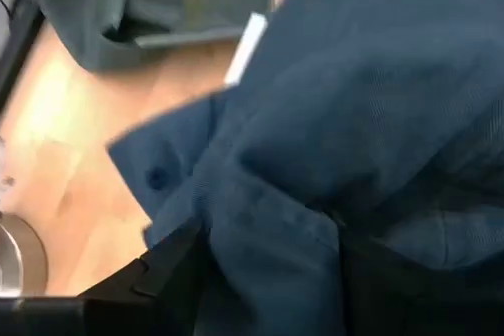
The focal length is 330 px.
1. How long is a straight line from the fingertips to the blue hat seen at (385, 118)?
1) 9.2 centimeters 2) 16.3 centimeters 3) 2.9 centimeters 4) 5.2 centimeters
4
